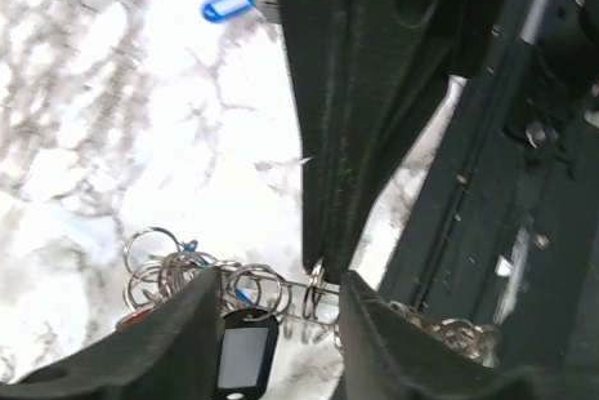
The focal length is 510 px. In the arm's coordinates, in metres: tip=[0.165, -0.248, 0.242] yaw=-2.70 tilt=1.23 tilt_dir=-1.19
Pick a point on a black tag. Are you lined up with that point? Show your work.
Black tag: pixel (250, 340)
Spot straight below the gripper: (237, 349)
Offset right in the picture ~ -0.007 m (measured in the arm's xy plane; from this camera angle, the point appears right of the landing spot)
Offset up in the picture ~ -0.014 m
Picture right, in the arm's axes = (cos(yaw), sin(yaw)) = (cos(-2.70), sin(-2.70)) = (-0.904, -0.427)
Picture up, in the arm's axes = (-sin(yaw), cos(yaw)) = (0.427, -0.904)
Move = offset right * picture right + offset up * picture up = -0.007 * (-0.904, -0.427) + (-0.014) * (0.427, -0.904) = (0.000, 0.016) m
New position = tip + move = (0.165, -0.248) + (0.000, 0.016) = (0.165, -0.232) m
Length of the move = sqrt(0.000**2 + 0.016**2) = 0.016 m
Lined up (within 0.02 m)? 0.016 < 0.02, so yes
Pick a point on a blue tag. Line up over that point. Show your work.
Blue tag: pixel (233, 3)
Spot straight below the gripper: (237, 349)
Offset right in the picture ~ -0.018 m
Offset up in the picture ~ 0.293 m
Picture right, in the arm's axes = (cos(yaw), sin(yaw)) = (cos(-2.70), sin(-2.70)) = (-0.904, -0.427)
Picture up, in the arm's axes = (-sin(yaw), cos(yaw)) = (0.427, -0.904)
Move = offset right * picture right + offset up * picture up = -0.018 * (-0.904, -0.427) + 0.293 * (0.427, -0.904) = (0.141, -0.257) m
New position = tip + move = (0.165, -0.248) + (0.141, -0.257) = (0.306, -0.505) m
Length of the move = sqrt(0.141**2 + (-0.257)**2) = 0.293 m
Lined up already (within 0.02 m)? 0.293 >= 0.02, so no
